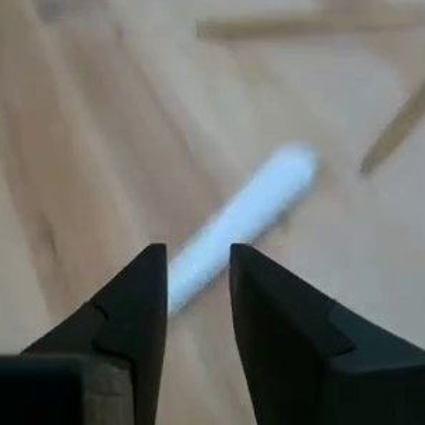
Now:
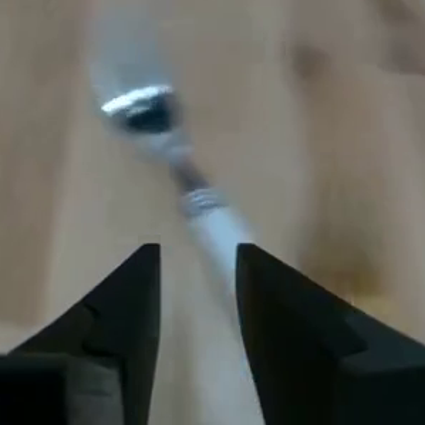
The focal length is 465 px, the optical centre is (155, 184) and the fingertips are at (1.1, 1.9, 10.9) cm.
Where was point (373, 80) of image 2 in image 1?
[34, 38]
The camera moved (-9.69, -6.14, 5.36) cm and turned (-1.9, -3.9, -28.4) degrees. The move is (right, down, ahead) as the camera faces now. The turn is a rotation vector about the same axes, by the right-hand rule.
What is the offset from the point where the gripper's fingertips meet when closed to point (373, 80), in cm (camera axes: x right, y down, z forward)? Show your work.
Same point in image 1: (34, 38)
Lens distortion: small
Corrected for the turn = (34, 38) rotated by (1.9, 3.9, 28.4) degrees = (152, -10)
Shift in x = 152 - 373 = -221 px
Pixels from centre = 152 - 155 = -3 px
Depth = (focal length × move right - pixels from centre × move ahead) / shift = (465 × (-9.69) - (-3) × 5.36) / (-221) = (-4505.85 - (-16.08)) / (-221) = -4489.77 / (-221) = 20.3 cm
Right of the camera = (x - centre x) × depth / focal length = (373 - 155) × 20.3 / 465 = 9.5 cm
Down from the camera = (y - centre y) × depth / focal length = (80 - 184) × 20.3 / 465 = -4.5 cm
Offset = (right, down, depth) - fingertips = (9.5, -4.5, 20.3) - (1.1, 1.9, 10.9) = (8.4, -6.4, 9.4) cm
Between the fingers? no
